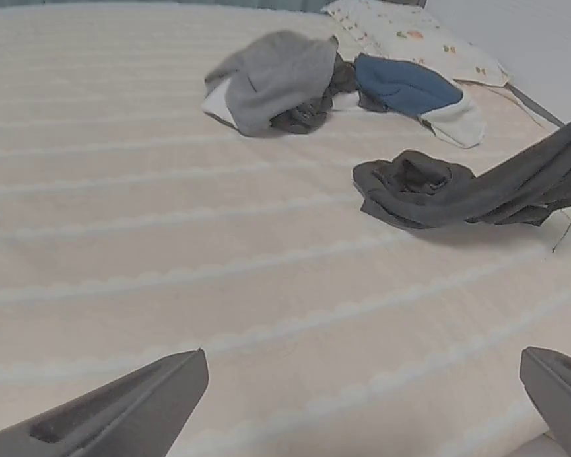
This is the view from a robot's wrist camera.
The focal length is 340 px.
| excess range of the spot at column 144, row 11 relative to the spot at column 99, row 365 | 711 millimeters |
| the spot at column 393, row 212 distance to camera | 404 millimeters |
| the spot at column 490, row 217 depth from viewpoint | 354 millimeters |
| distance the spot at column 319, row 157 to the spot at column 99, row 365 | 375 millimeters |
